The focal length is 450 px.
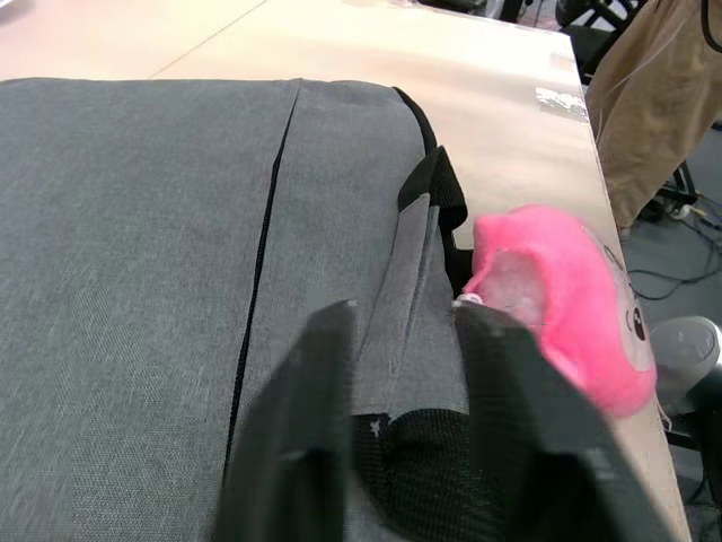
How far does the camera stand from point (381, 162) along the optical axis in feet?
0.78

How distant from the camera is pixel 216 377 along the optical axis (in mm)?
135

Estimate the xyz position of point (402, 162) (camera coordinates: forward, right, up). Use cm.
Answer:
(24.0, 2.1, 5.9)

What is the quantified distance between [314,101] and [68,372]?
212mm

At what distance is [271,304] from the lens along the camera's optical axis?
0.16 meters

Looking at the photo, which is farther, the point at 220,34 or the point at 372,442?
the point at 220,34

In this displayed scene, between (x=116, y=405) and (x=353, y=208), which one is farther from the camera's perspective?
(x=353, y=208)

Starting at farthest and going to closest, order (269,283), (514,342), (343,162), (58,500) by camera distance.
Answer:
(343,162)
(269,283)
(58,500)
(514,342)

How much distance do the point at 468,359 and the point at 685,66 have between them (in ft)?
3.63

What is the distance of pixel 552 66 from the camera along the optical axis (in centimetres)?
50.0

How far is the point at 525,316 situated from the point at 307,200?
4.17 inches

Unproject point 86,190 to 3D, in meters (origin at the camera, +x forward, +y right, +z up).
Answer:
(0.193, -0.122, 0.036)

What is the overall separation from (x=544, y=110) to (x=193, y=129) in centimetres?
32.8

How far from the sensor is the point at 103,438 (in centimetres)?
12.1

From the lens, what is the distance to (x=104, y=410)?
12.6cm

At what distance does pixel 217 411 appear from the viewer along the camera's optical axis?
12.8cm

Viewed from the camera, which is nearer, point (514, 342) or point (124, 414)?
point (514, 342)

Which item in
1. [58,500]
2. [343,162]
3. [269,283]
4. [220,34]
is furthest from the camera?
[220,34]

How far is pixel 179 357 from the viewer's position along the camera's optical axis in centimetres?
13.8

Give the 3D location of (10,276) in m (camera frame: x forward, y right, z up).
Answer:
(0.155, -0.125, -0.002)

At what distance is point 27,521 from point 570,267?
0.608 feet

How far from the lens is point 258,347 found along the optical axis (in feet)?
0.47

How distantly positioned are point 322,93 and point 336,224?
0.14 meters
